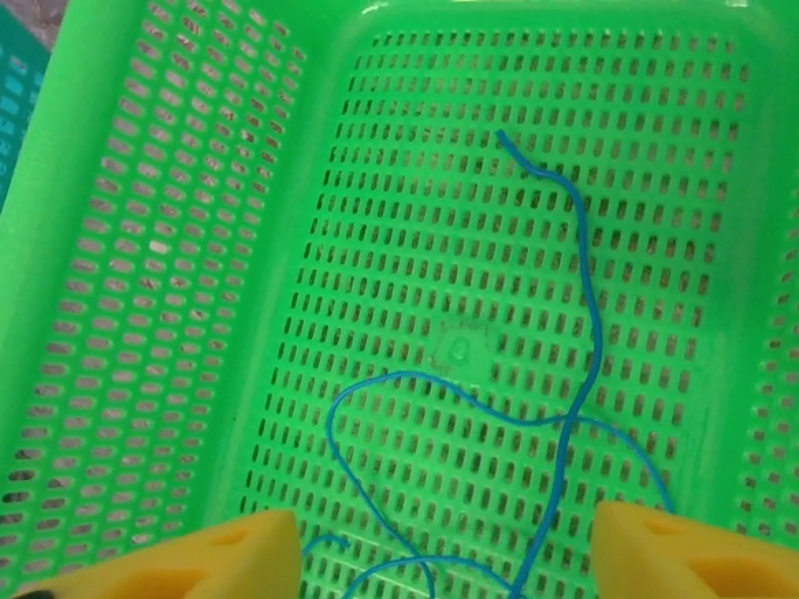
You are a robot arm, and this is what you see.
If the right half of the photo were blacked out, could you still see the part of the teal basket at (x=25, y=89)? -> Yes
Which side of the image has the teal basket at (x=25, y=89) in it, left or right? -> Left
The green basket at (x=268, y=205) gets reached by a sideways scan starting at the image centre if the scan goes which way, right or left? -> Left
